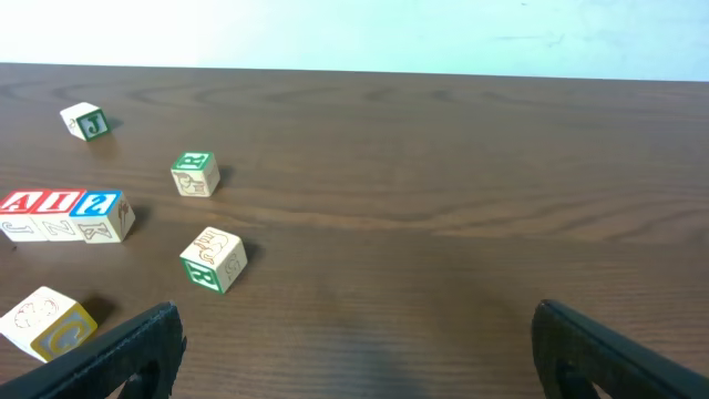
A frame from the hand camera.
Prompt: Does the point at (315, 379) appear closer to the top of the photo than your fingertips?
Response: no

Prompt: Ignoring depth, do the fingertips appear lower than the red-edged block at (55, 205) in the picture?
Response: yes

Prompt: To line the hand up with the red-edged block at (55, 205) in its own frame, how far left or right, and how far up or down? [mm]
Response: left by 229 mm, down by 49 mm

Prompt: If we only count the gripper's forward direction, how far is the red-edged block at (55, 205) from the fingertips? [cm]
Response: ~17.5 cm

